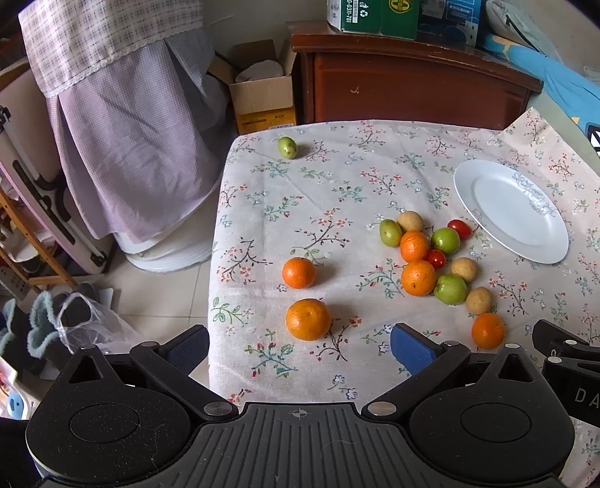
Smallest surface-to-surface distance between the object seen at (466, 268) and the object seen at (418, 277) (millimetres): 31
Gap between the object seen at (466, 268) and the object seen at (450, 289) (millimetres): 11
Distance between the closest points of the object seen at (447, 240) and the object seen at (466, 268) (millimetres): 13
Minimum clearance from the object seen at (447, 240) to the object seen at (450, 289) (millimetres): 37
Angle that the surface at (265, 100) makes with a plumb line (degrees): 6
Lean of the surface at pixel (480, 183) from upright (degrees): 84
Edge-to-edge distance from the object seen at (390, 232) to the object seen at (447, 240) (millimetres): 35
